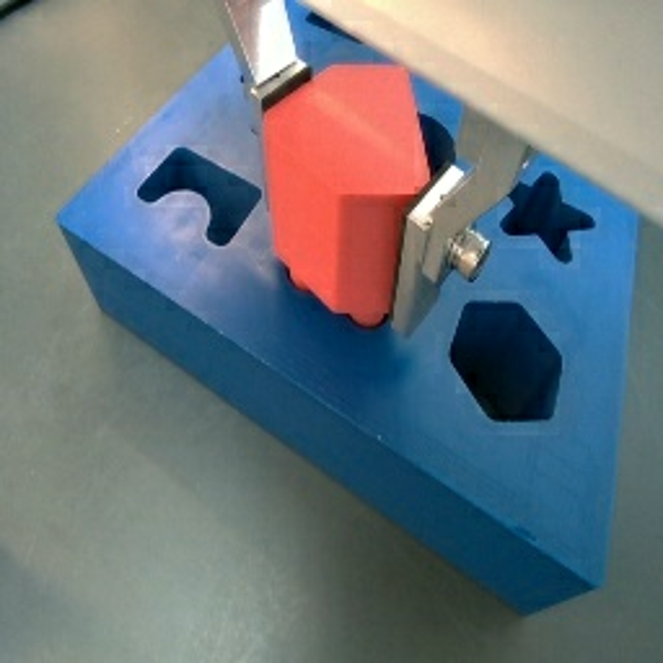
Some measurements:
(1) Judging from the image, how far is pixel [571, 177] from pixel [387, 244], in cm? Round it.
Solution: 13cm
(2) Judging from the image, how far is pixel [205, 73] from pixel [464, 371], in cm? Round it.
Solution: 18cm
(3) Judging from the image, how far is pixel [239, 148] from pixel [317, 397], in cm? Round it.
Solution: 10cm
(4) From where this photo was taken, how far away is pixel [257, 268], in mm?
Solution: 160mm
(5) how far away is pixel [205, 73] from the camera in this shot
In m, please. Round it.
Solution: 0.22m
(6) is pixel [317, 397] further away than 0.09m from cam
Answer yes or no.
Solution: yes
